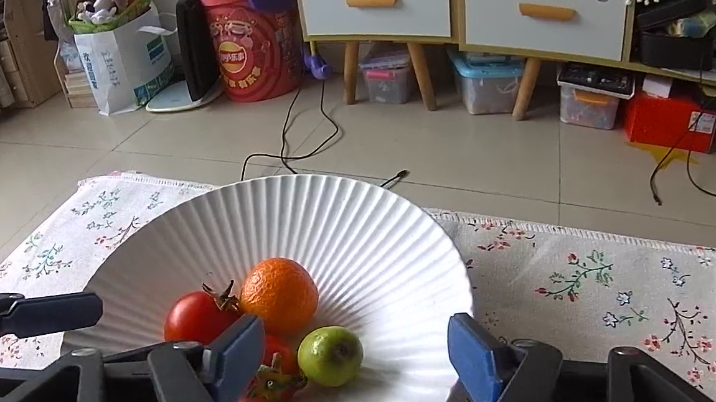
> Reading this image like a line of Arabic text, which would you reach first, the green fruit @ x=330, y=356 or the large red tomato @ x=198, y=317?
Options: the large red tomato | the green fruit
the green fruit
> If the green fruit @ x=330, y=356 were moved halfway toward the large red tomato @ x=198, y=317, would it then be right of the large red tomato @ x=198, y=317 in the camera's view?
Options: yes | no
yes
